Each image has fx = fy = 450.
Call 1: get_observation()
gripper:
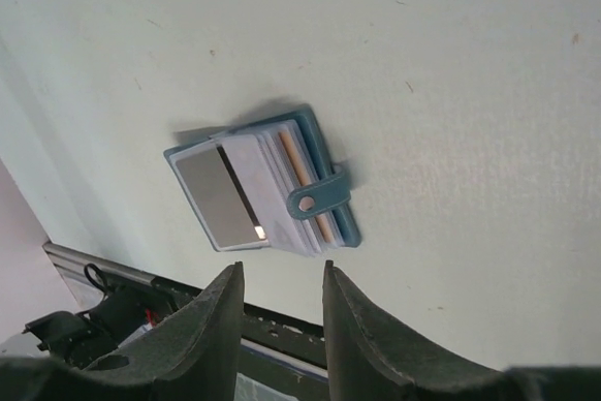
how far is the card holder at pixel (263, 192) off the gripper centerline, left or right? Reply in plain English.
For the card holder at pixel (263, 192): 1.5 centimetres to the left.

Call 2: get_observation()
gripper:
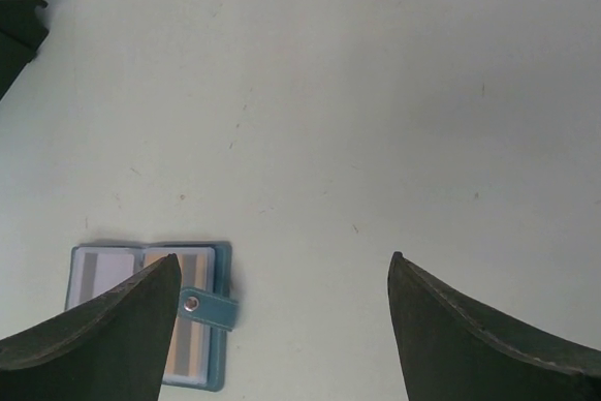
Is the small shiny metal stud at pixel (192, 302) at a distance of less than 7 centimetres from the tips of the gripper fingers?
No.

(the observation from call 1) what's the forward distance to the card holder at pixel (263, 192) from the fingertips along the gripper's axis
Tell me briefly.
Estimated 13.6 centimetres.

